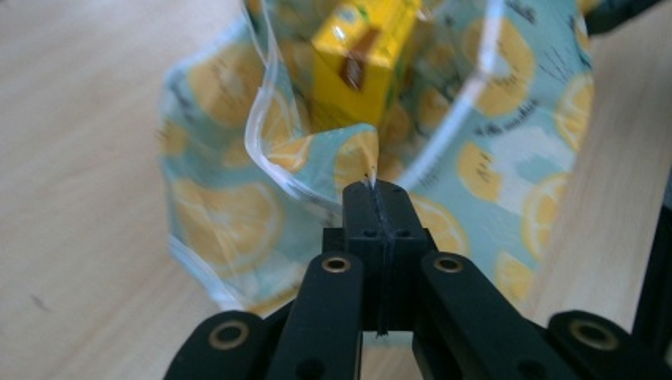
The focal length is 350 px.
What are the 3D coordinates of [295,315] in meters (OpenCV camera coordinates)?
(-0.007, 0.021, 0.059)

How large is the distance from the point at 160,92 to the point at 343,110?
18.4cm

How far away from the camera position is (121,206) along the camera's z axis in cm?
23.6

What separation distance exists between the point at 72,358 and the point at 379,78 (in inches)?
8.84

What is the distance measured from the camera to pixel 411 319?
82mm

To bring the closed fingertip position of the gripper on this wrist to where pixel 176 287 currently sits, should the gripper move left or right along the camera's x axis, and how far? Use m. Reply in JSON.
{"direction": "left", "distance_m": 0.107}

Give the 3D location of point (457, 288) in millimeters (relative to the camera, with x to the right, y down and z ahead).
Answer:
(23, 19, 65)

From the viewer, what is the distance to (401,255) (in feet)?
0.265

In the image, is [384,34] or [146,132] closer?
[384,34]

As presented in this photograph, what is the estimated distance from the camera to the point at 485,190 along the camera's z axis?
0.484 ft

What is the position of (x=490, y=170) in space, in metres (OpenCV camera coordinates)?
(0.068, -0.009, 0.152)

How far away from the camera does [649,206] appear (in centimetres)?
25.2

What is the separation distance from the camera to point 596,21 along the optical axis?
7.89 inches

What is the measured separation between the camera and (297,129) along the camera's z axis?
0.179 meters

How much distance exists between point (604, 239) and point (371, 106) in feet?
0.636

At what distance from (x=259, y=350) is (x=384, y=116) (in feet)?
0.548

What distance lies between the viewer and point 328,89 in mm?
185

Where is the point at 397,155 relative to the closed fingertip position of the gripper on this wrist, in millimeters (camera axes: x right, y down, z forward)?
(36, -33, 147)

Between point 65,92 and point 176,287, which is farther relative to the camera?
point 65,92

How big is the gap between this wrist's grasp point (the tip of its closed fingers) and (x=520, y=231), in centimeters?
7.2

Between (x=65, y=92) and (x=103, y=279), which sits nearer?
(x=103, y=279)

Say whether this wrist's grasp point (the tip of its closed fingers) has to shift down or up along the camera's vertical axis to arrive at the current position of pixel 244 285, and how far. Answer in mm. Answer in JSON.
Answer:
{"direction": "down", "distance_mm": 45}

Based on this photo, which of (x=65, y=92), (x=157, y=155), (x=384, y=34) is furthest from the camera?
(x=65, y=92)

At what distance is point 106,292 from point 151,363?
0.053 m

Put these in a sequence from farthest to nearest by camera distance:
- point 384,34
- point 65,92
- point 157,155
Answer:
point 65,92 > point 157,155 > point 384,34

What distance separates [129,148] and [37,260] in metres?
0.094

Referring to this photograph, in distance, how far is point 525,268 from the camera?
5.34 inches
